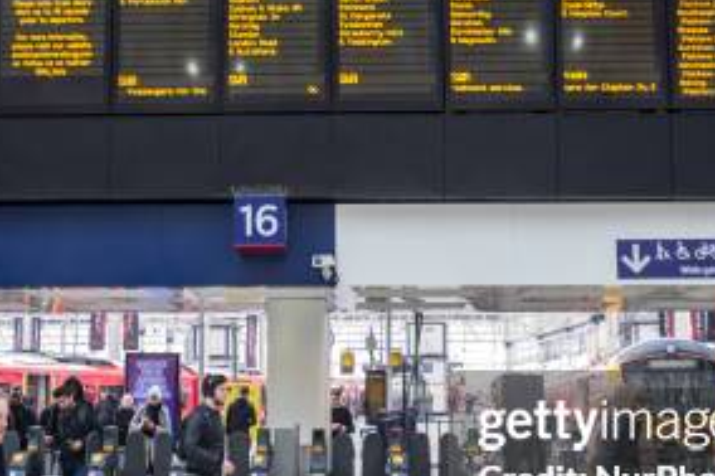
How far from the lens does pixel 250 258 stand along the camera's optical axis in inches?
463

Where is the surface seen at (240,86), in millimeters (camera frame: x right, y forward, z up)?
(-1135, 11608, 1458)

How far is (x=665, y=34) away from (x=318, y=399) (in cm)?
492

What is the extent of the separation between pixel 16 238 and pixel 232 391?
10839 mm

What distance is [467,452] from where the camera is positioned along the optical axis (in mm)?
12228

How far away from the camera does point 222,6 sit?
460 inches

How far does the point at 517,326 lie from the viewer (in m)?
42.9

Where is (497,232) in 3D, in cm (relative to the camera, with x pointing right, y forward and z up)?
(136, 1181, 5)

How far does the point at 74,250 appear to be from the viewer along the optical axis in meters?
11.8

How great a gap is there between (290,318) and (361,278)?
88cm

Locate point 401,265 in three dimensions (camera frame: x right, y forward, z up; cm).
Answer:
(43, 1176, -27)

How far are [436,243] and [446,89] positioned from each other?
149 centimetres

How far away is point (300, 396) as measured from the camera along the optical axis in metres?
12.0

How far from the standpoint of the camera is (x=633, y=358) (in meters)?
19.4

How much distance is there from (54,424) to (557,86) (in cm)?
667

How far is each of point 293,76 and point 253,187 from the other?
1.14 meters

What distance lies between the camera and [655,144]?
460 inches

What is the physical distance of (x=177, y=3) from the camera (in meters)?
11.7
